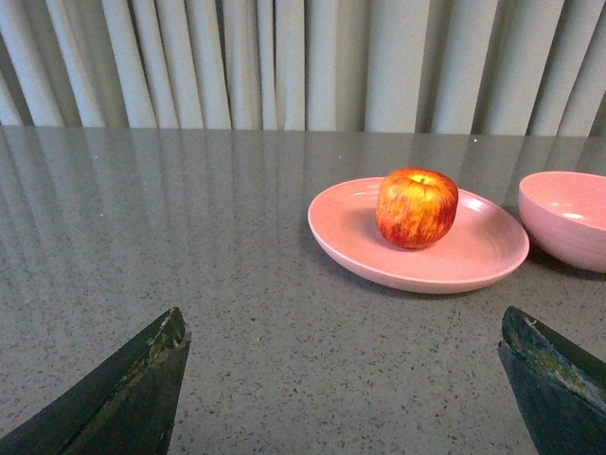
Query: Tapping the apple on its left edge sends it which way, away from the centre or toward the centre of the image?
Result: away from the centre
Query: If someone wants the gripper to back off from the apple, which way, right or left, should they move it in the camera's view?
Result: left
Query: Is the bowl at (562, 204)'s pixel x-coordinate greater than half the image width?
Result: yes
